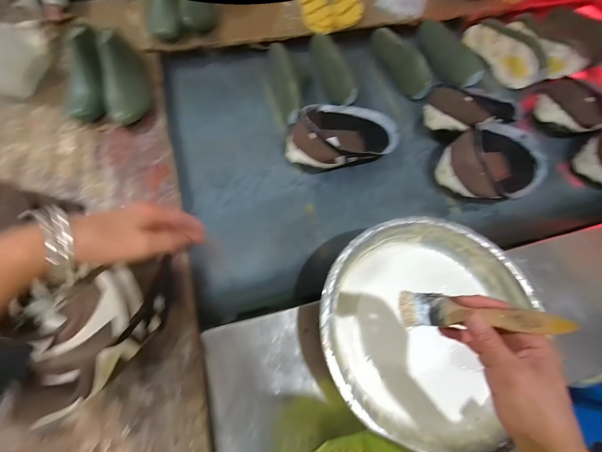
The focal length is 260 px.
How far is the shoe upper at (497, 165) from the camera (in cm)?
61.2
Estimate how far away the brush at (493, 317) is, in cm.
25.9
